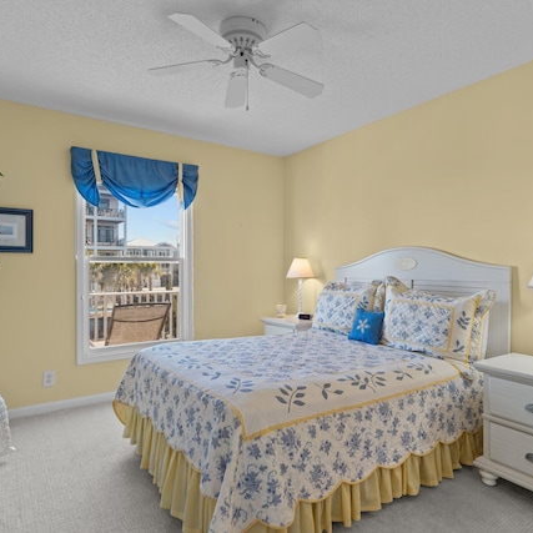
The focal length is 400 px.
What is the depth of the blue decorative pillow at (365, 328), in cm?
310.5
